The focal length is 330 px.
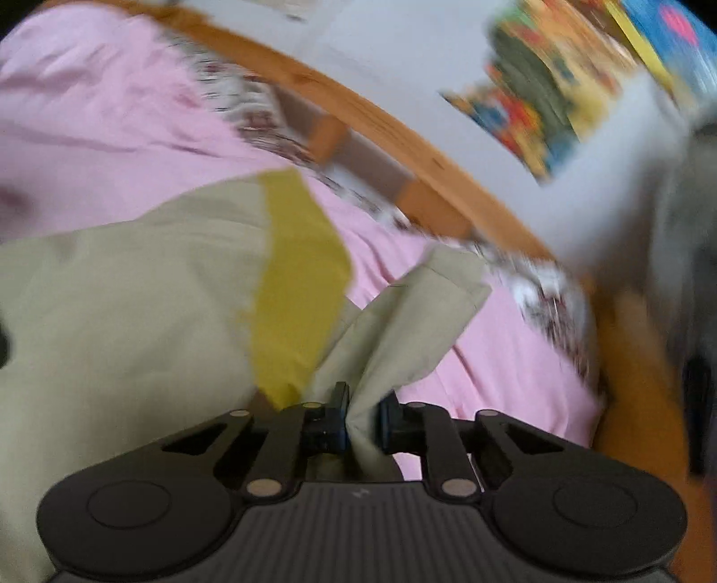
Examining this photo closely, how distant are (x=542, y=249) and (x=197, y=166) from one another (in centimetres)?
50.3

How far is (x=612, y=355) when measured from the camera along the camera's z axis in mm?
358

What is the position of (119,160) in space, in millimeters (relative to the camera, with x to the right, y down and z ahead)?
(-240, -153, 240)

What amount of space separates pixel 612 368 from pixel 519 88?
49.0cm

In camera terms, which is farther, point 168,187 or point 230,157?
point 230,157

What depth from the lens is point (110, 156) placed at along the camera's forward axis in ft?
0.765

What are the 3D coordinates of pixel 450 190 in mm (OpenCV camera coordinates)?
(143, -194, 485)

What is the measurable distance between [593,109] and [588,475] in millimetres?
659

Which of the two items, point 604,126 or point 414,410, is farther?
point 604,126

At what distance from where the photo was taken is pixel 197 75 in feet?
1.357

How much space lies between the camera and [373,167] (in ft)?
1.744

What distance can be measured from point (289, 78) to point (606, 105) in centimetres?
59.6

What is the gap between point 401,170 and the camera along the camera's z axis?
51.4 centimetres

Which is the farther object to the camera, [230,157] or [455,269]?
[230,157]

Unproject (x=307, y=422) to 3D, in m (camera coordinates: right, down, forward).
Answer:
(-0.015, 0.031, 0.092)

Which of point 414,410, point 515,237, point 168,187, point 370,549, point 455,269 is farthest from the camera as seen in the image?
point 515,237

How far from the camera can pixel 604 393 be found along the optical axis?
0.325 m

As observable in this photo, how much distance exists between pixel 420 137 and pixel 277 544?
0.556m

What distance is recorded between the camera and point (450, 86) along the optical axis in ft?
1.582

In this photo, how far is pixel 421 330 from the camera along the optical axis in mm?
126

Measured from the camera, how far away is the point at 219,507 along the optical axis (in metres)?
0.047

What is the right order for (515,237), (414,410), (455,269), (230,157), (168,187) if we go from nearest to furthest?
(414,410)
(455,269)
(168,187)
(230,157)
(515,237)

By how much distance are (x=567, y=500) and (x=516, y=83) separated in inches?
25.39
